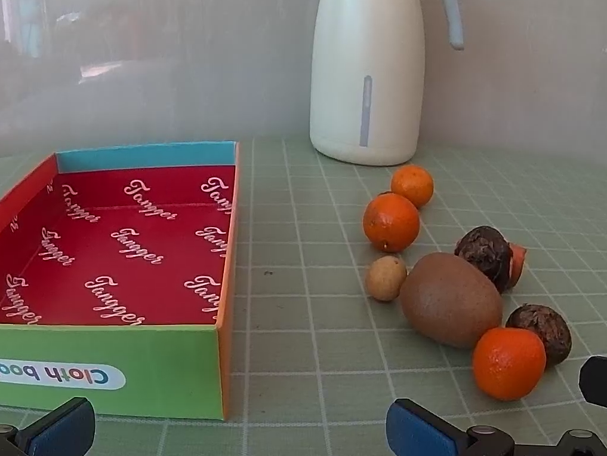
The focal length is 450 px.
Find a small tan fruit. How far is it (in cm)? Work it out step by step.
Pixel: (386, 274)
Edges: (375, 299), (394, 256)
Size in the image = √((394 - 375)² + (299 - 256)²) = 47 px
Real size ≈ 2.9 cm
Depth = focal length · real size / size in the image = 450 · 2.9 / 47 = 27.8 cm
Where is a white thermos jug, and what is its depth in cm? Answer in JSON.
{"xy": [369, 34], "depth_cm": 38.7}
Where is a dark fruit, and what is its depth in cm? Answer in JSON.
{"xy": [542, 320], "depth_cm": 21.2}
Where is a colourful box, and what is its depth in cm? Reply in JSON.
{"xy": [94, 279], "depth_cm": 29.9}
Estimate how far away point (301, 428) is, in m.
0.199
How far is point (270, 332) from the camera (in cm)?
25.5
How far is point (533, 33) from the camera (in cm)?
45.0
